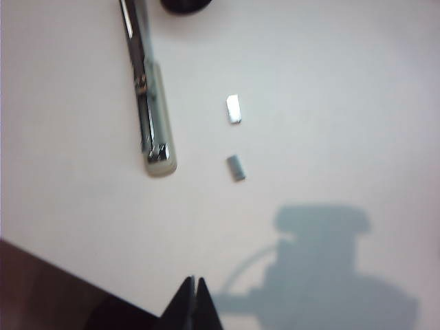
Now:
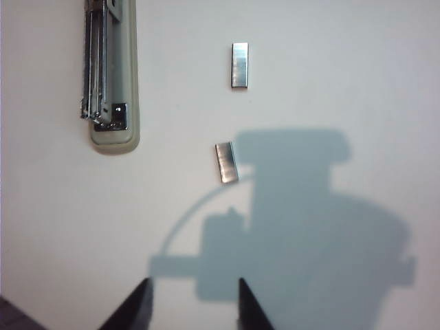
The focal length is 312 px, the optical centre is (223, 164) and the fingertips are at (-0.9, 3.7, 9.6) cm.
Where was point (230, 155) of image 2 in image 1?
[237, 163]
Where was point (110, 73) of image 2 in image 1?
[154, 127]
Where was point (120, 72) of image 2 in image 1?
[160, 126]
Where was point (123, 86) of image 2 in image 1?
[163, 134]
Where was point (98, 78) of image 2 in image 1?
[149, 130]
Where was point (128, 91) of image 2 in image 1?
[166, 137]
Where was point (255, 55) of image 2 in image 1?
[243, 101]
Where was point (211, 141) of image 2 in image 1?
[223, 157]
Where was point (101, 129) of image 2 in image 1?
[152, 161]
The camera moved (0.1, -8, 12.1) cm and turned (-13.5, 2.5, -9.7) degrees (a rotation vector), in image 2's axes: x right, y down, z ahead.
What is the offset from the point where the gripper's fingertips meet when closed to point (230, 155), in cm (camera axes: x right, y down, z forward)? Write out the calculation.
Same point in image 1: (237, 163)
Lens distortion: small
Corrected for the turn = (237, 163) rotated by (13.5, -2.5, 9.7) degrees = (230, 90)
Parallax in y = 90 - 155 = -65 px
Pixels from centre = 90 - 164 = -74 px
Depth = (focal length × move down - pixels from centre × move ahead) / parallax = (312 × (-8) - (-74) × 12.1) / (-65) = (-2496 - (-895.4)) / (-65) = -1600.6 / (-65) = 24.6 cm
Right of the camera = (x - centre x) × depth / focal length = (230 - 223) × 24.6 / 312 = 0.6 cm
Down from the camera = (y - centre y) × depth / focal length = (155 - 164) × 24.6 / 312 = -0.7 cm
Offset = (right, down, depth) - fingertips = (0.6, -0.7, 24.6) - (-0.9, 3.7, 9.6) = (1.5, -4.4, 15.0) cm
Between the fingers? no
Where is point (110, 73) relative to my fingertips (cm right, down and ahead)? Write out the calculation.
Same point in image 1: (154, 127)
Lens distortion: small
Corrected for the turn = (154, 127) rotated by (13.5, -2.5, 9.7) degrees = (149, 35)
Parallax in x = 149 - 110 = 39 px
Pixels from centre = 149 - 223 = -74 px
Depth = (focal length × move right - pixels from centre × move ahead) / parallax = (312 × 0.1 - (-74) × 12.1) / 39 = (31.2 - (-895.4)) / 39 = 926.6 / 39 = 23.8 cm
Right of the camera = (x - centre x) × depth / focal length = (110 - 223) × 23.8 / 312 = -8.6 cm
Down from the camera = (y - centre y) × depth / focal length = (73 - 164) × 23.8 / 312 = -6.9 cm
Offset = (right, down, depth) - fingertips = (-8.6, -6.9, 23.8) - (-0.9, 3.7, 9.6) = (-7.7, -10.6, 14.2) cm
Between the fingers? no
